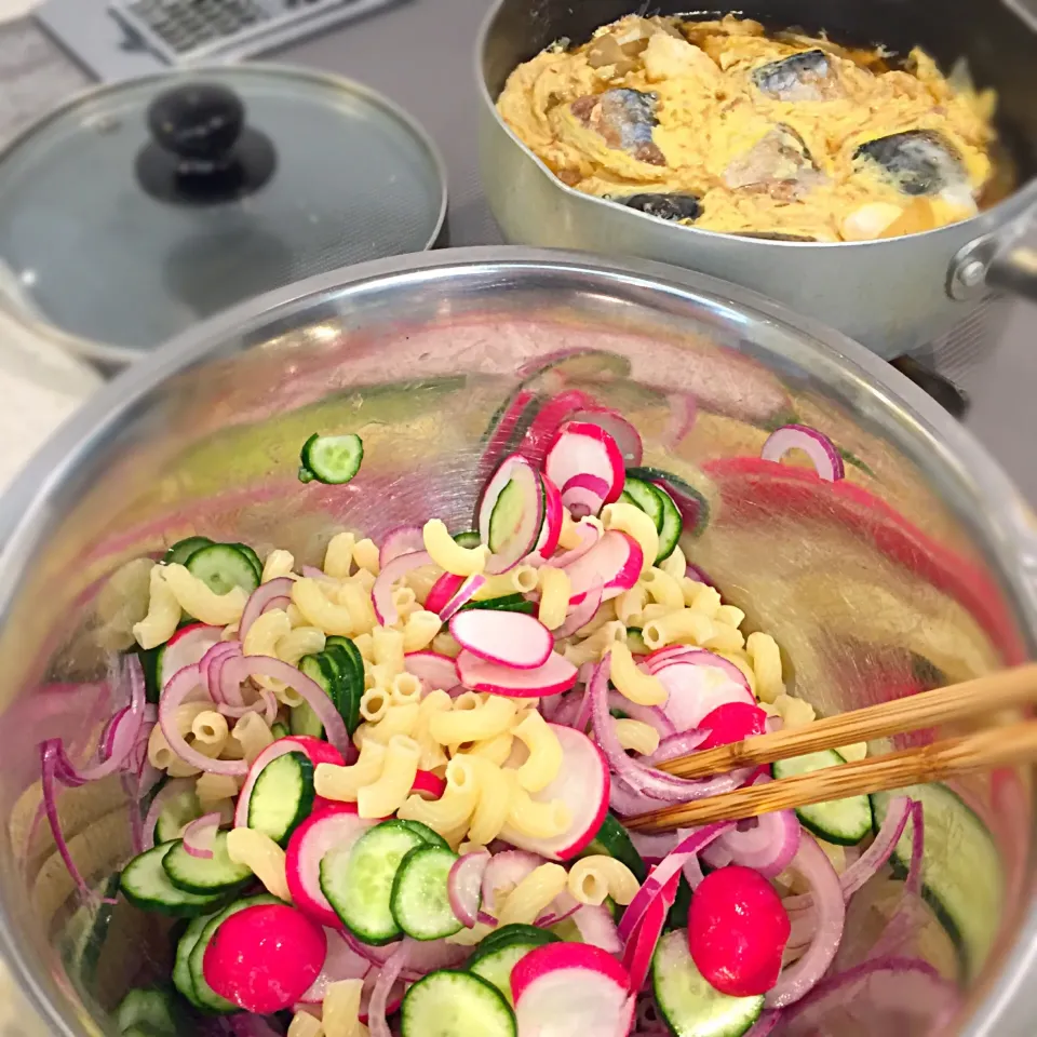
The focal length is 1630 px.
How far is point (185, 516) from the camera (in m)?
0.427
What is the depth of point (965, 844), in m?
0.377
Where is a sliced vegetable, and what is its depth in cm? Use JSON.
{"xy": [738, 931], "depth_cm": 38.4}
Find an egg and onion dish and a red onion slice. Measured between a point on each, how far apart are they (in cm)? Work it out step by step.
Egg and onion dish: at (756, 132), depth: about 51.2 cm
Red onion slice: at (824, 929), depth: about 39.8 cm
Gap across the image: about 22.1 cm
Depth gap = 51.2 - 39.8 = 11.4 cm
Straight-line distance = sqrt(gap across the image^2 + depth gap^2) = sqrt(22.1^2 + 11.4^2) = 24.9 cm
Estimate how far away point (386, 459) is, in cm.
46.0
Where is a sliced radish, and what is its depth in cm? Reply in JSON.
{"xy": [575, 795], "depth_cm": 40.3}
